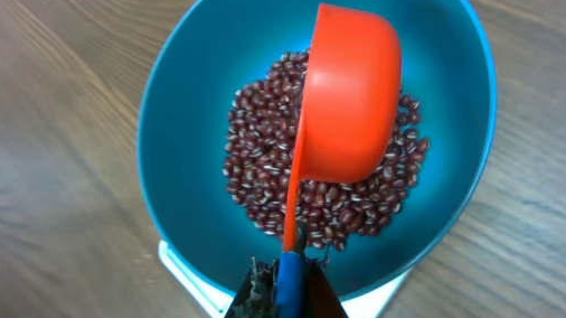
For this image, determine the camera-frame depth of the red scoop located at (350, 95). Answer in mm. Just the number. 105
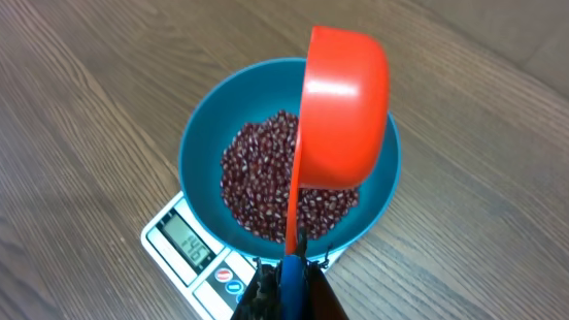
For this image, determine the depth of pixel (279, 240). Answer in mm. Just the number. 281
